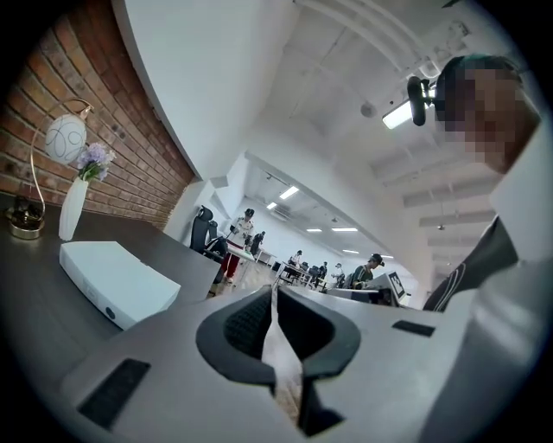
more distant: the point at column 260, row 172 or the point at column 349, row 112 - The point at column 260, row 172.
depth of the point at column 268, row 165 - 1.92 meters.
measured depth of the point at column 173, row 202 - 1.26 meters.
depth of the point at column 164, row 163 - 0.84 meters.
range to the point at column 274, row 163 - 1.88 meters.
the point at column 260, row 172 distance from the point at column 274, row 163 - 2.29 meters.
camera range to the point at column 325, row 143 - 2.16 meters.
